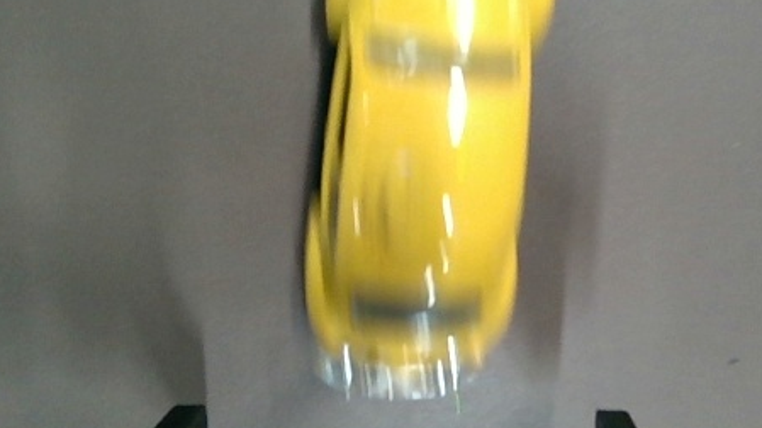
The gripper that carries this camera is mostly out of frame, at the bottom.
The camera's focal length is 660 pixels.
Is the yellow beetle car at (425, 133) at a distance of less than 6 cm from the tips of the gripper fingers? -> no
